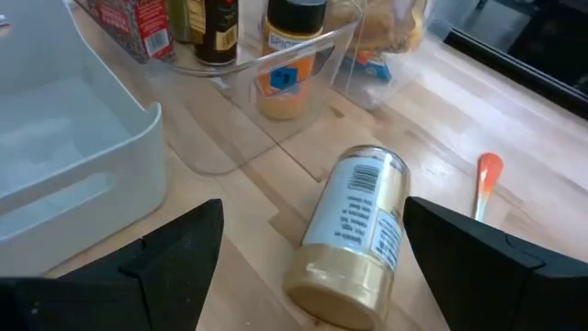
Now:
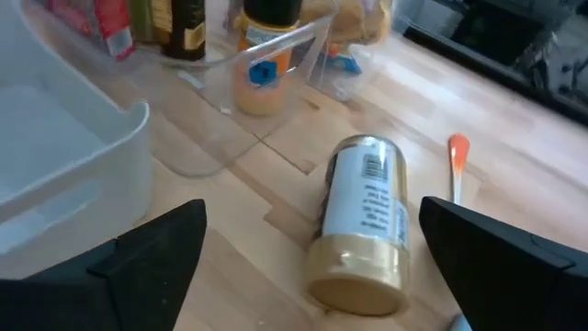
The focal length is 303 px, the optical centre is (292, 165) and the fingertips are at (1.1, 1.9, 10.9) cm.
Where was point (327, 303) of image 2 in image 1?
[312, 313]
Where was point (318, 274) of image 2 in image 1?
[294, 281]
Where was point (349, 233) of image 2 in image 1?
[322, 243]
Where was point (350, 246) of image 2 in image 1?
[320, 256]
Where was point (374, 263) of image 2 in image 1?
[342, 275]
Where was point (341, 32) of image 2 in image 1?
[370, 40]
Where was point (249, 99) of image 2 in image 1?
[269, 103]
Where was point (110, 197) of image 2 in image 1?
[122, 189]
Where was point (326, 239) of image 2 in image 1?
[304, 247]
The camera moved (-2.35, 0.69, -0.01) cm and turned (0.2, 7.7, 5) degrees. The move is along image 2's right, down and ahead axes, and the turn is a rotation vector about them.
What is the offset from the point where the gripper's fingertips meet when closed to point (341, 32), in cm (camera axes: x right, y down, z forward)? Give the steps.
Same point in image 1: (370, 40)
Lens distortion: small
With the camera's turn undone = (370, 40) rotated by (-0.2, -7.7, -5) degrees = (317, 40)
Shift in x = 317 - 341 = -24 px
Pixels from centre = 317 - 292 = 25 px
Depth = (focal length * move right - pixels from centre * move ahead) / shift = (303 * (-2.35) - 25 * (-0.01)) / (-24) = (-712.05 - (-0.25)) / (-24) = -711.8 / (-24) = 29.7 cm
Right of the camera = (x - centre x) * depth / focal length = (341 - 292) * 29.7 / 303 = 4.8 cm
Down from the camera = (y - centre y) * depth / focal length = (32 - 165) * 29.7 / 303 = -13.0 cm
Offset = (right, down, depth) - fingertips = (4.8, -13.0, 29.7) - (1.1, 1.9, 10.9) = (3.7, -14.9, 18.8) cm
If I closed now, would that point be between the fingertips? no
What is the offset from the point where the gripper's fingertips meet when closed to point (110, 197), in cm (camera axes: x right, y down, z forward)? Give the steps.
Same point in image 1: (122, 189)
Lens distortion: small
With the camera's turn undone = (122, 189) rotated by (-0.2, -7.7, -5) degrees = (67, 210)
Shift in x = 67 - 110 = -43 px
Pixels from centre = 67 - 292 = -225 px
Depth = (focal length * move right - pixels from centre * move ahead) / shift = (303 * (-2.35) - (-225) * (-0.01)) / (-43) = (-712.05 - 2.25) / (-43) = -714.3 / (-43) = 16.6 cm
Right of the camera = (x - centre x) * depth / focal length = (110 - 292) * 16.6 / 303 = -10.0 cm
Down from the camera = (y - centre y) * depth / focal length = (197 - 165) * 16.6 / 303 = 1.8 cm
Offset = (right, down, depth) - fingertips = (-10.0, 1.8, 16.6) - (1.1, 1.9, 10.9) = (-11.1, -0.1, 5.7) cm
If I closed now, would that point be between the fingertips? no
